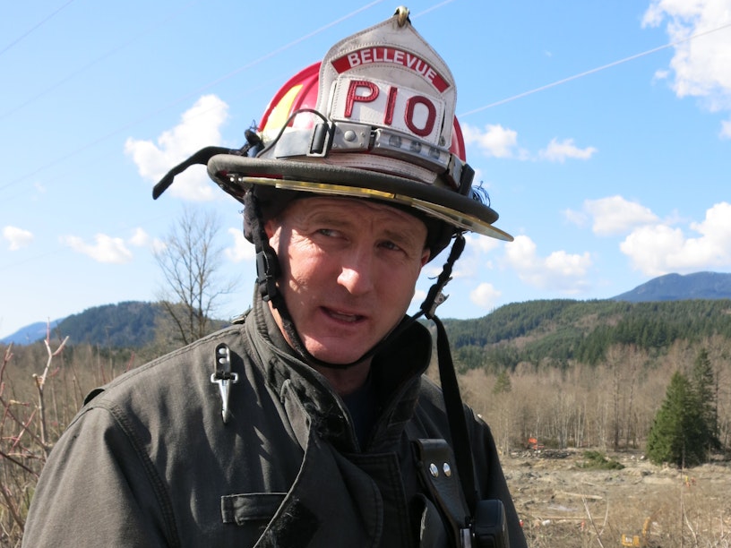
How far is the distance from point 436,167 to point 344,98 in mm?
335

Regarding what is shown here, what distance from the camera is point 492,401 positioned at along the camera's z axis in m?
61.1

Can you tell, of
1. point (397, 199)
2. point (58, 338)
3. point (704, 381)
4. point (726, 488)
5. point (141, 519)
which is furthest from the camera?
point (704, 381)

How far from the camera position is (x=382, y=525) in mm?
1812

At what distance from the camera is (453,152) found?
7.31 ft

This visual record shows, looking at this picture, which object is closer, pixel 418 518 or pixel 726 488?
pixel 418 518

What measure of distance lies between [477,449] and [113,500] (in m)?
1.36

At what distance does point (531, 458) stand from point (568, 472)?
8676 millimetres

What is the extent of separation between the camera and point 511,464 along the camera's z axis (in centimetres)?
4700

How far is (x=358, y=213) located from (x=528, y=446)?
5955 cm

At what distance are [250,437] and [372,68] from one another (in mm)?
1070

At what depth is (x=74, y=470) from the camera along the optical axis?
154 cm

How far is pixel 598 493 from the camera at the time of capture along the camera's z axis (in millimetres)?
33639

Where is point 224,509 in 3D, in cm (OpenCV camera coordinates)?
(-32, 53, 159)

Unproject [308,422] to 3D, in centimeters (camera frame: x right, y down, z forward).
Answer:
(-14, 37, 178)

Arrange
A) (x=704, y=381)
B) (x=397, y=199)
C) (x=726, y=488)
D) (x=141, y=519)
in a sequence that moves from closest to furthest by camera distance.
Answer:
(x=141, y=519), (x=397, y=199), (x=726, y=488), (x=704, y=381)

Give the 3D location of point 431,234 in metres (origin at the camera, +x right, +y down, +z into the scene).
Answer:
(0.22, -0.13, 2.34)

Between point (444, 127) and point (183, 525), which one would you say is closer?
point (183, 525)

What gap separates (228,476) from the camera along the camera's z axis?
1.64 metres

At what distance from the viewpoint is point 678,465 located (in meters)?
44.5

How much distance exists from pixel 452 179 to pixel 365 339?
570 mm

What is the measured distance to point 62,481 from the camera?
1544 millimetres

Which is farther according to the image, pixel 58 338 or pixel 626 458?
pixel 626 458
